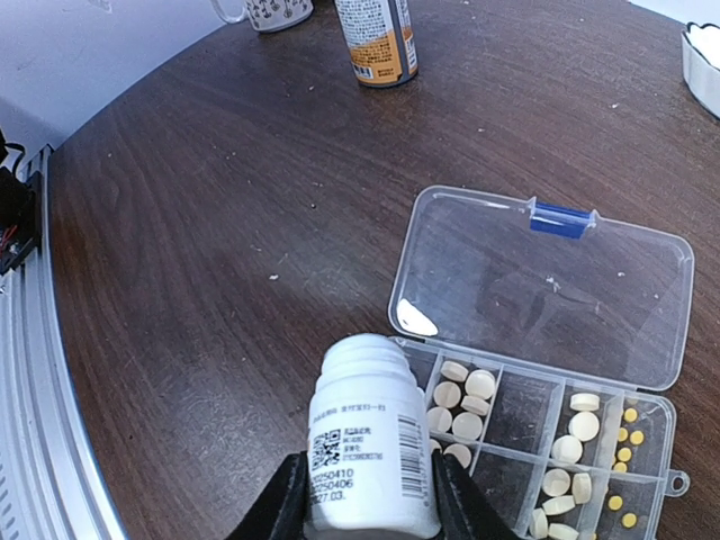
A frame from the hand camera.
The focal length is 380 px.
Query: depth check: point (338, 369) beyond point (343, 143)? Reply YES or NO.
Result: NO.
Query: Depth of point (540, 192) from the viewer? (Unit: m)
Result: 0.197
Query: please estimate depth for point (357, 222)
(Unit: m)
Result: 0.213
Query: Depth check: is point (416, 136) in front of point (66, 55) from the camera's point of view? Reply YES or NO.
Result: YES.
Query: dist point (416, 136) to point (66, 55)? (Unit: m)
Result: 0.588
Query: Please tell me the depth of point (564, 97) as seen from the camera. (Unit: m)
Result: 0.240
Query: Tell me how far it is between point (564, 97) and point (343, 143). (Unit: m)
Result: 0.170
